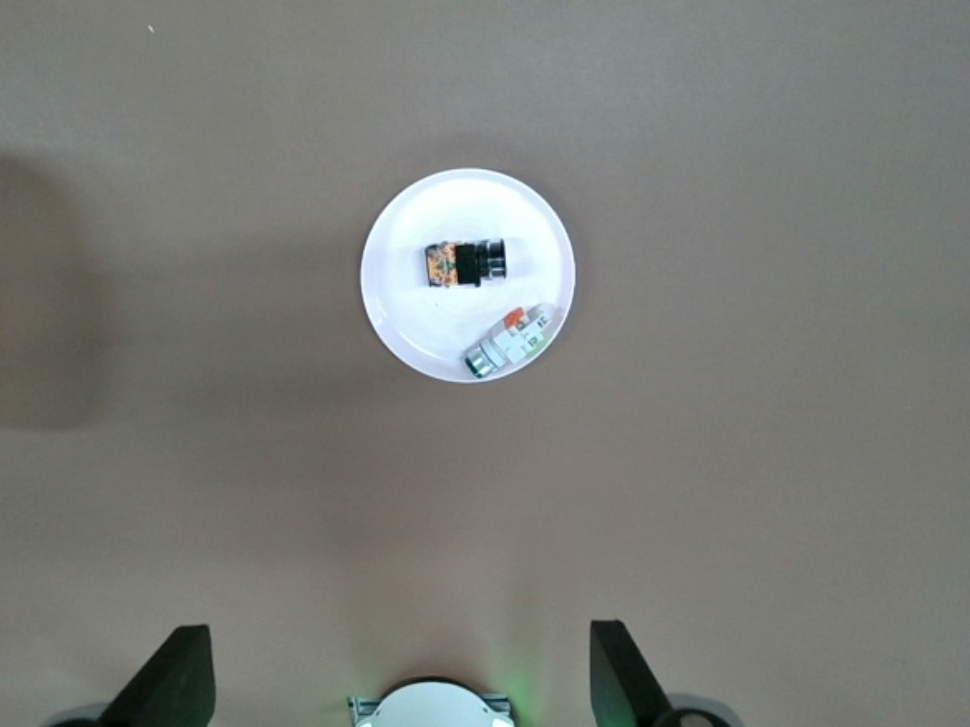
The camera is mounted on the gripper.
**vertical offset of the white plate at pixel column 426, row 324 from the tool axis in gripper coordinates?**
3.1 inches up

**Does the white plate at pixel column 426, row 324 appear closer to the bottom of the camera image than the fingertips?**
No

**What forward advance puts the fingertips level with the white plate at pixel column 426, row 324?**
17.0 inches

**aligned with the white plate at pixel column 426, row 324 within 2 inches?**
No

